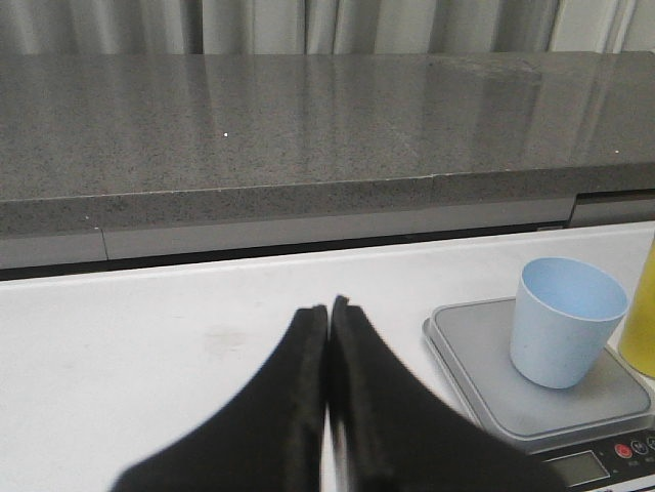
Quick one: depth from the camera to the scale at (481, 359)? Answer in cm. Approximately 42.0 centimeters
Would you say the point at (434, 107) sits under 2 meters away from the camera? Yep
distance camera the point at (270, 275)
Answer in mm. Approximately 568 millimeters
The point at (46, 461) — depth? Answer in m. Approximately 0.369 meters
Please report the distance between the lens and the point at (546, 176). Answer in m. Approximately 0.622 meters
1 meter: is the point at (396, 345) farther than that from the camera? Nope
